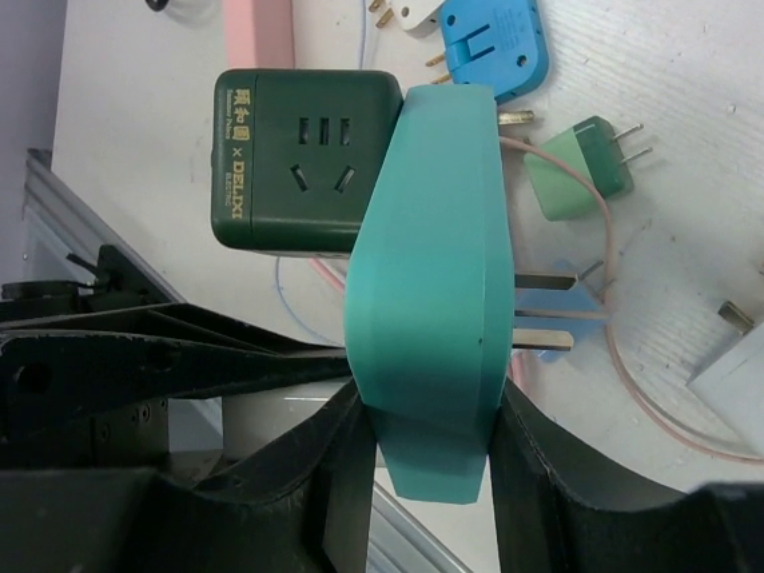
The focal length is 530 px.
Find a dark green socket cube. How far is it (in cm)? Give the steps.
Location: (301, 135)
Edge pixels: (303, 254), (308, 71)
Size in pixels = √((308 − 303)² + (254 − 71)²) = 183 px
Actual size ≈ 5.4 cm
Depth = focal length × actual size / size in pixels = 530 × 5.4 / 183 = 15.6 cm
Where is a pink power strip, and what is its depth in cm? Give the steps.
Location: (259, 19)
Edge pixels: (225, 29), (293, 29)
Size in pixels = 293 − 225 = 68 px
Actual size ≈ 4.7 cm
Depth = focal length × actual size / size in pixels = 530 × 4.7 / 68 = 36.6 cm
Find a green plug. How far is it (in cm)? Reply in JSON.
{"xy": [589, 148], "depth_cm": 26.2}
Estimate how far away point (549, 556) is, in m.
0.073
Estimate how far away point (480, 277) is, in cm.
10.7
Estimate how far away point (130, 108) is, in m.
0.517
